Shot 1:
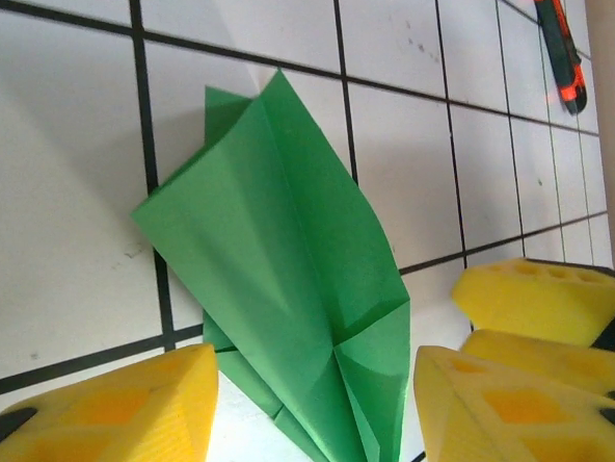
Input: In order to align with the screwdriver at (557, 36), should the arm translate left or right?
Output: Right.
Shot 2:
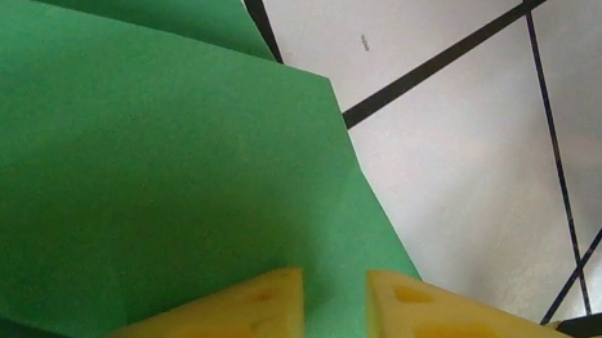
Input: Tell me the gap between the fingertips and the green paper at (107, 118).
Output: 5 cm.
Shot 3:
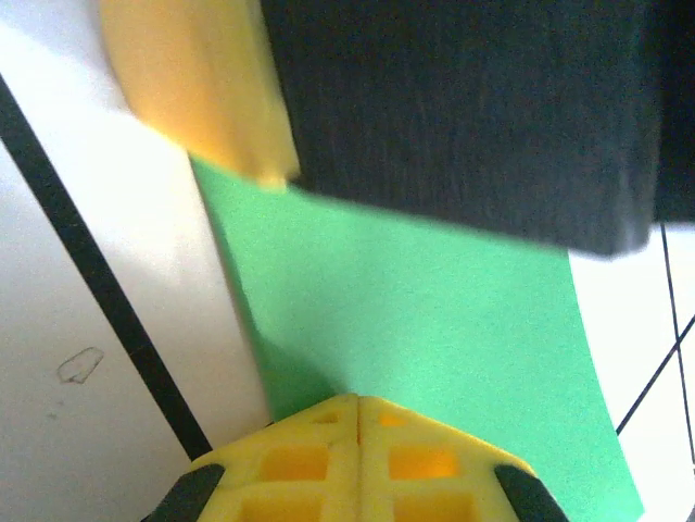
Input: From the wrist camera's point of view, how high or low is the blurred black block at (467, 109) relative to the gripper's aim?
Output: 7 cm up.
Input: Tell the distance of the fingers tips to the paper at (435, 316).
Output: 3 cm.
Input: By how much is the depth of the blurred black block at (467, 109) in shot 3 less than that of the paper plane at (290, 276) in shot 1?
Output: 12 cm.
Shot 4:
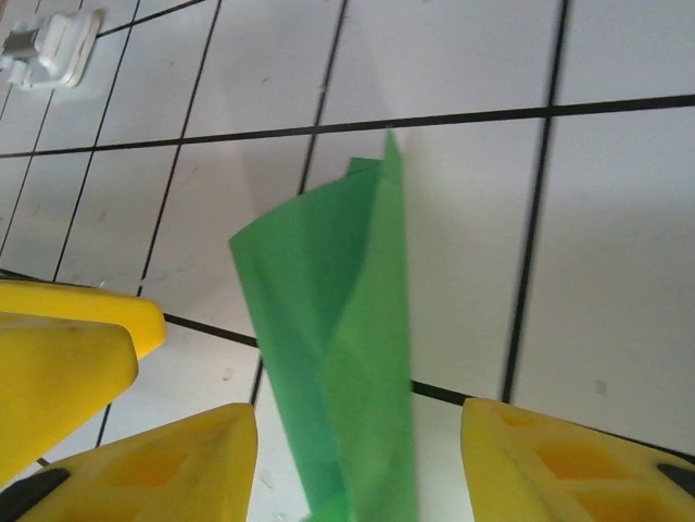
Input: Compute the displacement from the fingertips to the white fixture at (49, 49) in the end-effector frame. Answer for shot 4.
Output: 24 cm to the left, 8 cm up, 31 cm forward.
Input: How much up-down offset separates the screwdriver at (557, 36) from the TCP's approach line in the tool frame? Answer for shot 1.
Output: 5 cm up.
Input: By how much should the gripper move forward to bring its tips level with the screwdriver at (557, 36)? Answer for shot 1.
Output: 37 cm.
